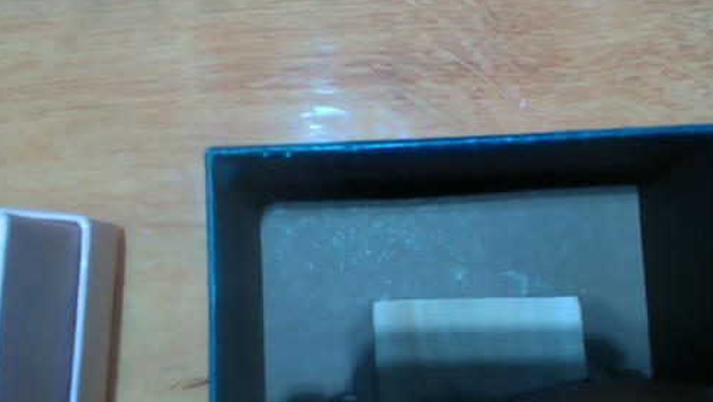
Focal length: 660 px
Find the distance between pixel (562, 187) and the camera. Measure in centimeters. 24.6 cm
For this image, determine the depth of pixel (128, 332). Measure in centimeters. 24.8 cm
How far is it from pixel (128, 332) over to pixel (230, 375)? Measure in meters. 0.076 m
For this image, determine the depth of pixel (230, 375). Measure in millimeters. 191 mm
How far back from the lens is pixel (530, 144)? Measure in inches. 7.2 in
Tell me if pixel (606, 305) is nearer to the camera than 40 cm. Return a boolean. true
